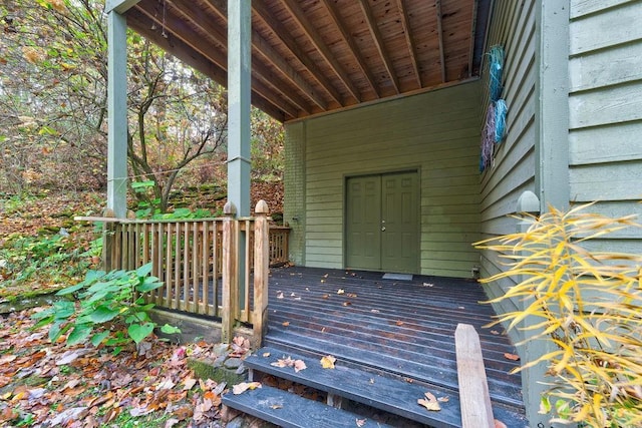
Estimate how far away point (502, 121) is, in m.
2.254
